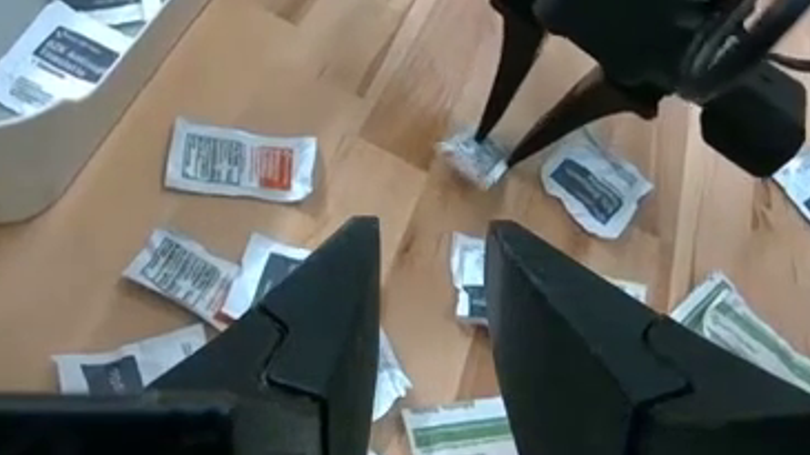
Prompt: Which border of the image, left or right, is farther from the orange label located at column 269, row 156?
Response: right

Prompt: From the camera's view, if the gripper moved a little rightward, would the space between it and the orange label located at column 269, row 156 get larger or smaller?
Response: larger

